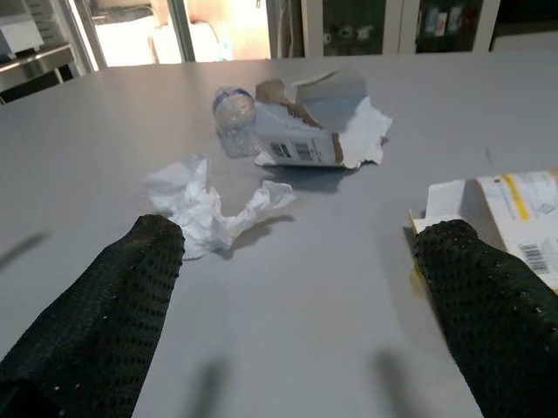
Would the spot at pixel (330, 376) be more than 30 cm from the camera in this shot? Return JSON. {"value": false}
